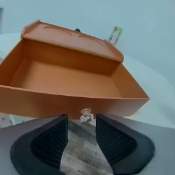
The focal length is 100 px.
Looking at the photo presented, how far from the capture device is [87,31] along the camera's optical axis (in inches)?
29.85

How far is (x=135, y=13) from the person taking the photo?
564mm

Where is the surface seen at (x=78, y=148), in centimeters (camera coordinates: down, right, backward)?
(49.5, -6.5, -74.9)

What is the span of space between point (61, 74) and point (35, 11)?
45.17 inches

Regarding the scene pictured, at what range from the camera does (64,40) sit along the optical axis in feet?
0.624

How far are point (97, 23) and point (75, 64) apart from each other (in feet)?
2.290

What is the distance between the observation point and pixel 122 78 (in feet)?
0.738

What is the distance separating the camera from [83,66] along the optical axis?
0.207 meters

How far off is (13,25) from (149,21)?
1655 mm

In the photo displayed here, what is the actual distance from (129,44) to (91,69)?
67.4 cm

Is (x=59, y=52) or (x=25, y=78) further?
(x=59, y=52)

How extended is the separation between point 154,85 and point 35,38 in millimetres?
485

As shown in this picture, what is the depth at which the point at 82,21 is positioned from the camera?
0.721m

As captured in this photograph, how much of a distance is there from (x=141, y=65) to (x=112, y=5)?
51.7cm

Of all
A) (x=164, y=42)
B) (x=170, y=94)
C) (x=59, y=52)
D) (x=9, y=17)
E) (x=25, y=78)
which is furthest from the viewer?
(x=9, y=17)

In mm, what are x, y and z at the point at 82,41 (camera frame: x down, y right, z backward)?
(-123, -12, -239)

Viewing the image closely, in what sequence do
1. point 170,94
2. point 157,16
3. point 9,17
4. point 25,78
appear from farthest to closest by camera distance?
point 9,17 > point 157,16 > point 170,94 > point 25,78

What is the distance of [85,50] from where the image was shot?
0.633 ft

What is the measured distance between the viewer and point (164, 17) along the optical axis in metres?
0.503

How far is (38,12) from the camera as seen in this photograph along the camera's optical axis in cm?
78.5

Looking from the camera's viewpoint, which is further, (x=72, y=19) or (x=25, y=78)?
(x=72, y=19)

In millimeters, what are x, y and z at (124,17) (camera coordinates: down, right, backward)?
(-530, 300, -606)

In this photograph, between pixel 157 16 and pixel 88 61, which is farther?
pixel 157 16
